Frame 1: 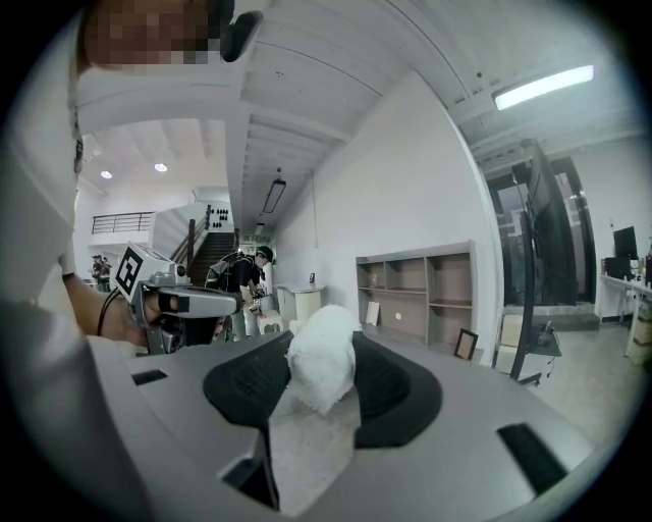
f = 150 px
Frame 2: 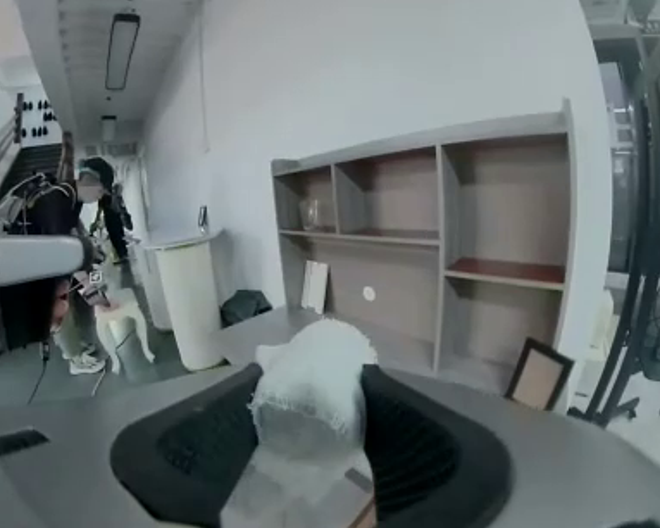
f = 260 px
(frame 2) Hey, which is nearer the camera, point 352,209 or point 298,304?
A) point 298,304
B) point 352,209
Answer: B) point 352,209
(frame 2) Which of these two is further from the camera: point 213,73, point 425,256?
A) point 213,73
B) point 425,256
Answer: A) point 213,73
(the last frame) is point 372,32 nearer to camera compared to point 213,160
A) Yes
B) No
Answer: A) Yes
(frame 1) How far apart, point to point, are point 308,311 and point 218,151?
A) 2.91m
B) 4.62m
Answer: B) 4.62m
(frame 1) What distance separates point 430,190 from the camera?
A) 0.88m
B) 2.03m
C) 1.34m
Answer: A) 0.88m
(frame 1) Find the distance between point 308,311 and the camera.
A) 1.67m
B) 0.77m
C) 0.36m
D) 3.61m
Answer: A) 1.67m
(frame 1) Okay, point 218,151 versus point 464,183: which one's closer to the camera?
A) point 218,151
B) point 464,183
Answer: B) point 464,183
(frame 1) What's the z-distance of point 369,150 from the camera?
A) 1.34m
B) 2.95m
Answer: A) 1.34m
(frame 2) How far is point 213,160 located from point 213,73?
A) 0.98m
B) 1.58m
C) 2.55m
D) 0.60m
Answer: D) 0.60m
